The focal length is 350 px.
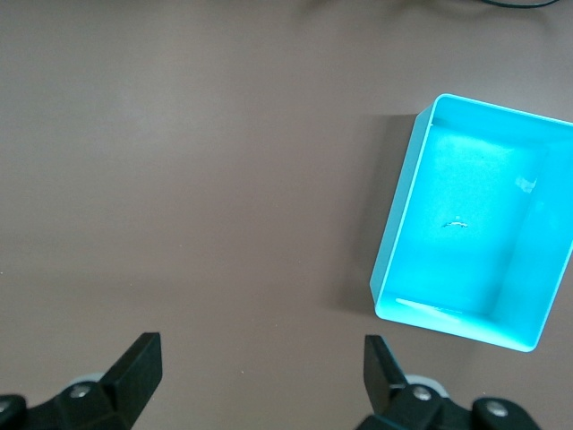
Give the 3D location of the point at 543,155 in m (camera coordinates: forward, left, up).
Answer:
(0.552, -0.409, 0.098)

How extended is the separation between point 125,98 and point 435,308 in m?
0.625

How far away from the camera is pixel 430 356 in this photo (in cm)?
61.3

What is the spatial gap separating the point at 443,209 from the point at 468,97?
18.1 cm

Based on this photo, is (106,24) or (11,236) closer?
(106,24)

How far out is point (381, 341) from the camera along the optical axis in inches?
5.35

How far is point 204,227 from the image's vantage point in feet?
1.943

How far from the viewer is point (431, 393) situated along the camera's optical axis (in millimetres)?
103

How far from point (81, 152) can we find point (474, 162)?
0.652 meters

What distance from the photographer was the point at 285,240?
591 millimetres

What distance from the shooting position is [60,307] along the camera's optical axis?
625 mm

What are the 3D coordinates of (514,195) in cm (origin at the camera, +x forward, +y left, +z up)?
(56.4, -37.1, 3.4)

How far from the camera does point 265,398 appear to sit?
63.9cm

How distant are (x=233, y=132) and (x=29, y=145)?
0.348m

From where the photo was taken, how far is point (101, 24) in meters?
0.546

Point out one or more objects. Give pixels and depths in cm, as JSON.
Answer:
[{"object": "bin", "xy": [395, 235], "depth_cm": 49.3}]
